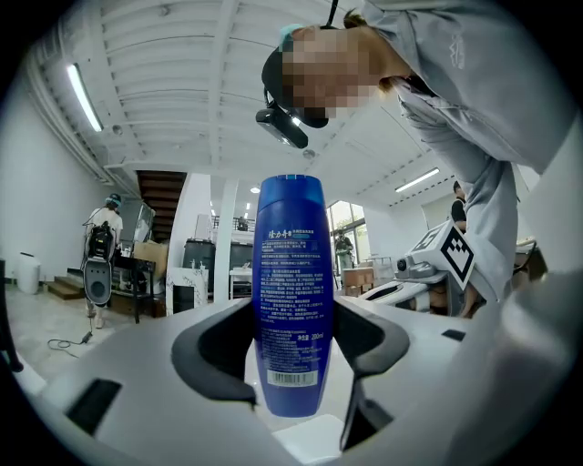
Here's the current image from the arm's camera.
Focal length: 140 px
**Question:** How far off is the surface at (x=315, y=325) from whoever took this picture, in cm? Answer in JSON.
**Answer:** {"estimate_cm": 8.9}

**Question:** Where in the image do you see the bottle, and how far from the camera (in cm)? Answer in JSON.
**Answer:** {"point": [292, 310], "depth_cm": 8.9}

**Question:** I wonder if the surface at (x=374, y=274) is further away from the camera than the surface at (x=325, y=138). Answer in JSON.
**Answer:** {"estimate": true}

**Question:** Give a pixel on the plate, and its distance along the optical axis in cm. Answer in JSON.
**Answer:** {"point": null, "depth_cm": null}

